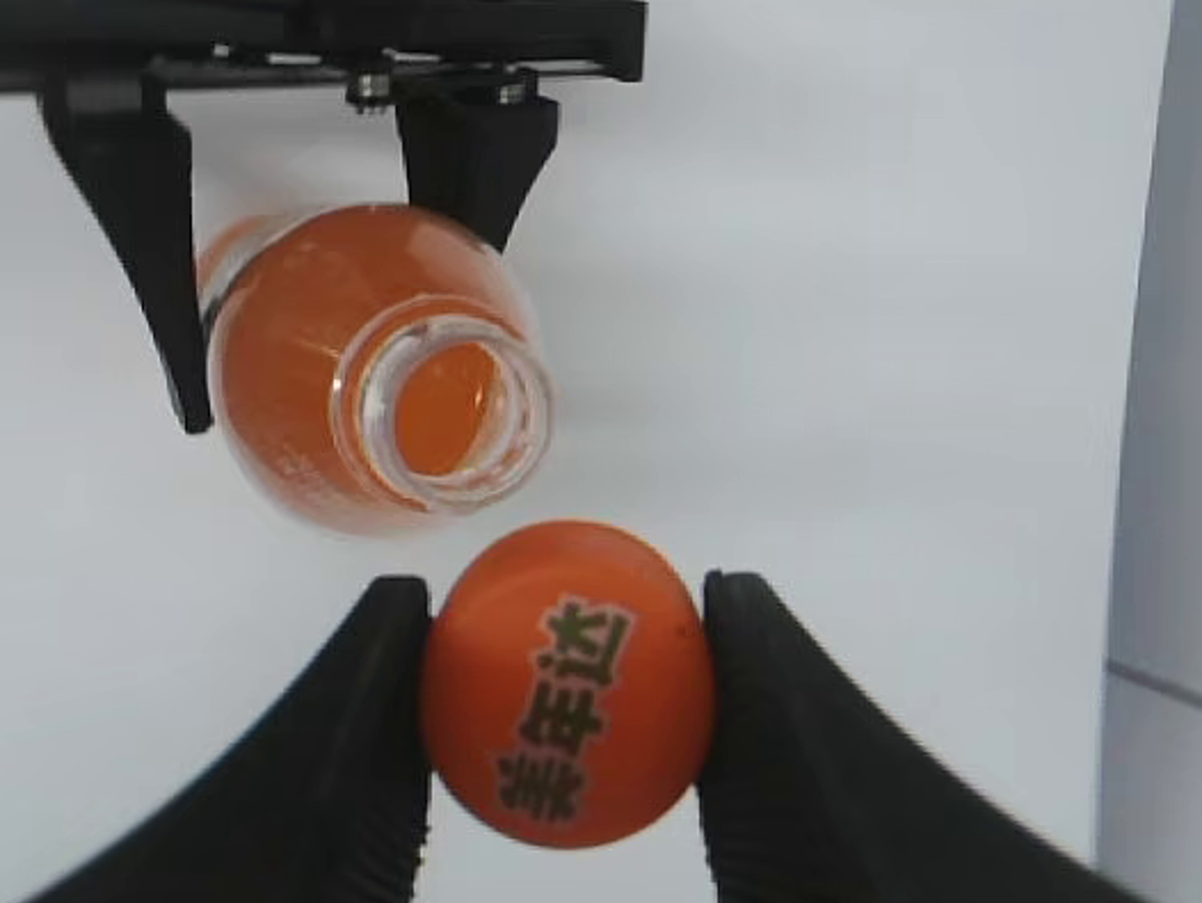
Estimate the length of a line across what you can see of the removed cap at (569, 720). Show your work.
Actual size ≈ 3.1 cm
Opposite edges: (569, 520), (569, 849)
Apparent size = 849 - 520 = 329 px
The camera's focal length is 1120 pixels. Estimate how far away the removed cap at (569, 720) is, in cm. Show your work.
Distance from the camera = focal length * actual size / apparent size = 1120 * 3.1 / 329 = 10.6 cm
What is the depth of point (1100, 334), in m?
0.481
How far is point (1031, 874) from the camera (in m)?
0.068
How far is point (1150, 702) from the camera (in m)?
0.540
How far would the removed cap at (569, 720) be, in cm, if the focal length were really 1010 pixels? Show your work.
Distance from the camera = focal length * actual size / apparent size = 1010 * 3.1 / 329 = 9.5 cm
